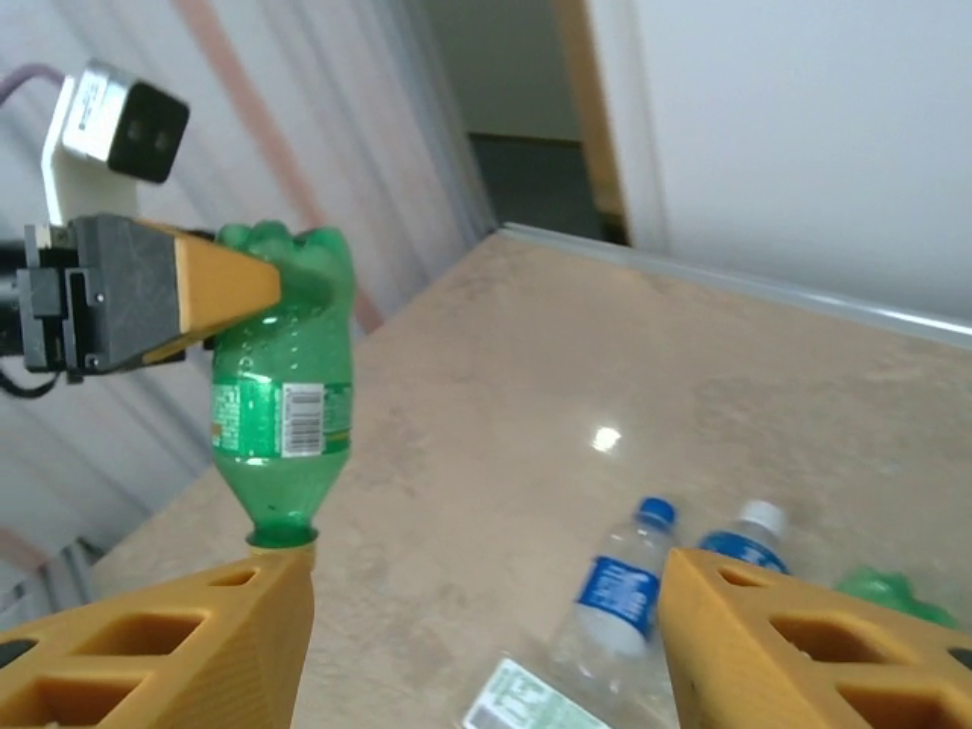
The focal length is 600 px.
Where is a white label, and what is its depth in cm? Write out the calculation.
Position in the image: (301, 424)
Endpoints: (302, 385), (302, 456)
Apparent size = 456 − 385 = 71 px
Physical size ≈ 3.0 cm
Depth = focal length × physical size ÷ apparent size = 600 × 3.0 ÷ 71 = 25.4 cm
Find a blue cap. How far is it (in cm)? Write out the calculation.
Position in the image: (656, 509)
Endpoints: (639, 506), (676, 516)
Apparent size = √((676 − 639)² + (516 − 506)²) = 38 px
Physical size ≈ 2.9 cm
Depth = focal length × physical size ÷ apparent size = 600 × 2.9 ÷ 38 = 45.8 cm
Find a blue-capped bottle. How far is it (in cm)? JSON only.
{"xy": [599, 646], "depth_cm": 39.7}
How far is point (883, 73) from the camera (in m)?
0.535
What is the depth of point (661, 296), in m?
0.720
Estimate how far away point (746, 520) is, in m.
0.439
